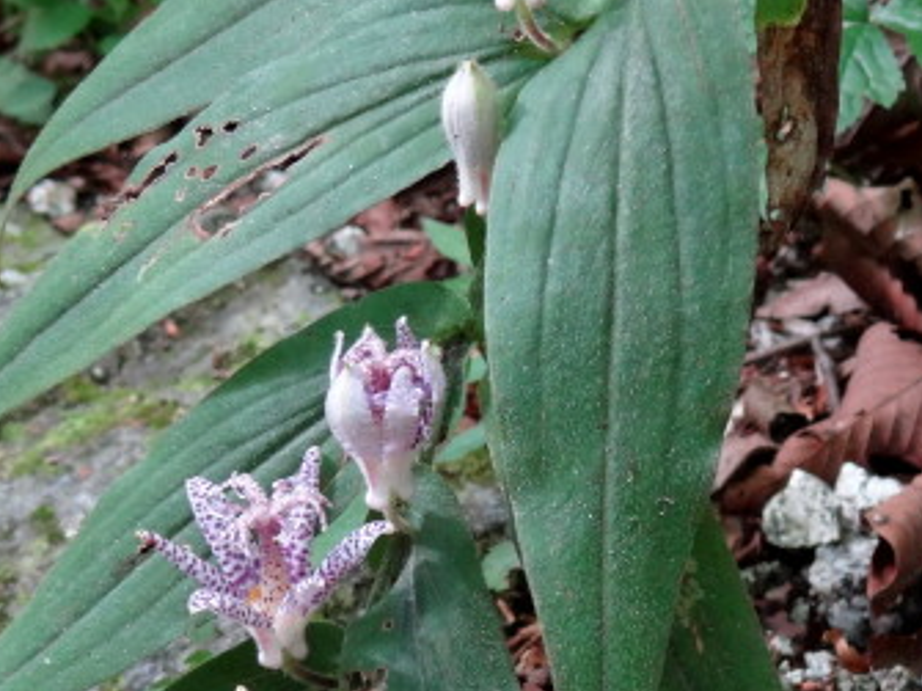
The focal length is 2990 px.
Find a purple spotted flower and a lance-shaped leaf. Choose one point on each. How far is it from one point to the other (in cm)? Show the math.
Purple spotted flower: pixel (265, 554), depth ≈ 47.2 cm
Lance-shaped leaf: pixel (626, 337), depth ≈ 42.6 cm
Gap across the image ≈ 6.2 cm
Depth gap = 47.2 - 42.6 = 4.6 cm
Straight-line distance = √(gap across the image² + depth gap²) = √(6.2² + 4.6²) = 7.7 cm
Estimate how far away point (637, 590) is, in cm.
41.7
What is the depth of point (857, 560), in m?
0.614
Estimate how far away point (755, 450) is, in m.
0.648
